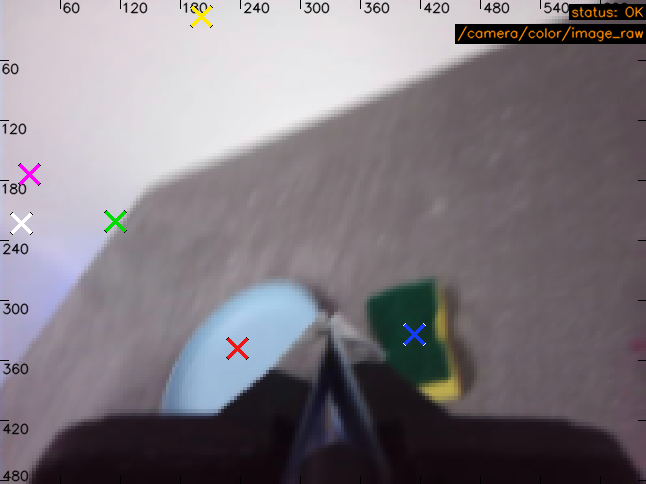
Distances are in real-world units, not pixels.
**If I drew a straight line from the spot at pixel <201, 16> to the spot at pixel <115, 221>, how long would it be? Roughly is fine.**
~620mm

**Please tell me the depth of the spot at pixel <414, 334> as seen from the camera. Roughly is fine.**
Depth: 374mm.

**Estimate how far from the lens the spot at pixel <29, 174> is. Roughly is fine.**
That's 1118mm.

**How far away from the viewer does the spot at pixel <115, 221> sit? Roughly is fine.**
I'd estimate 1167mm.

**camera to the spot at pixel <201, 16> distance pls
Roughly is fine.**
About 757mm from the camera.

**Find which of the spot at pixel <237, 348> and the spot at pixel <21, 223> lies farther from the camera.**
The spot at pixel <21, 223> is the more distant one.

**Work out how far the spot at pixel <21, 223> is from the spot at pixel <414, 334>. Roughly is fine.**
I'd say 1124mm.

